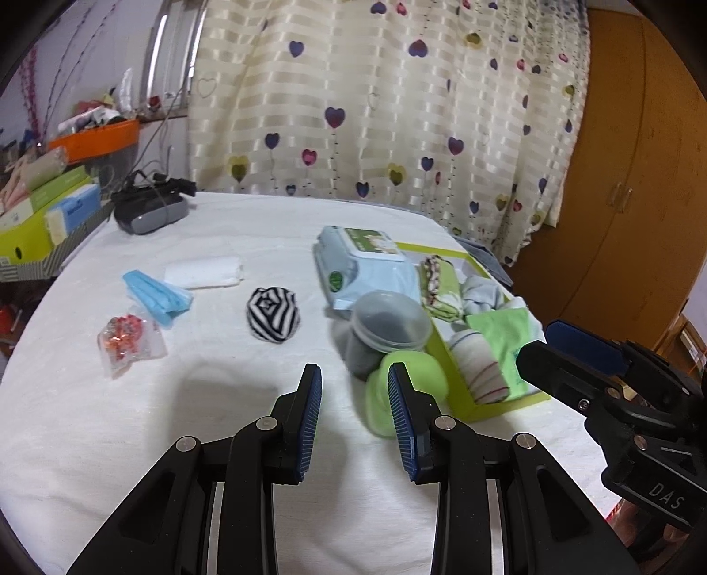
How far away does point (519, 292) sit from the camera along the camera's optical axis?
104.9cm

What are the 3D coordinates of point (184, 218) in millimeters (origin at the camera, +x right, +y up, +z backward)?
(-312, 151, -418)

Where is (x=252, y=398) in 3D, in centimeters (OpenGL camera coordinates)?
(-8.2, -8.0, -20.2)

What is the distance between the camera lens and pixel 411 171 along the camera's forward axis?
30.41 inches

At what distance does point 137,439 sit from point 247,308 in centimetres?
16.5

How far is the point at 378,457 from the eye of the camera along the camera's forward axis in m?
0.183

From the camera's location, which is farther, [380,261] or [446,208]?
[446,208]

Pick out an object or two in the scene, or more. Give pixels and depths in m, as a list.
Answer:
- white-covered bed [214,402]: 0.189 m

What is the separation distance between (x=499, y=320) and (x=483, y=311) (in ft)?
0.153

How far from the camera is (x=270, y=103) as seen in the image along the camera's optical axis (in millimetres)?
530

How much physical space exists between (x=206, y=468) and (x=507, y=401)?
23.7cm

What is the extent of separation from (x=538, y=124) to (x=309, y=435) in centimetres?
115.8

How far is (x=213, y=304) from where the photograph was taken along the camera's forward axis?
0.273 m

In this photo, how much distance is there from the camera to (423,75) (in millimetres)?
560

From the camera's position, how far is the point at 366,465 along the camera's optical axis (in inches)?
6.98

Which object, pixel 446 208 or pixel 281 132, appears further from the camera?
pixel 446 208

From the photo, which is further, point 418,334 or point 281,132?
point 281,132

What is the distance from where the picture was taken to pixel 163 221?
0.375m
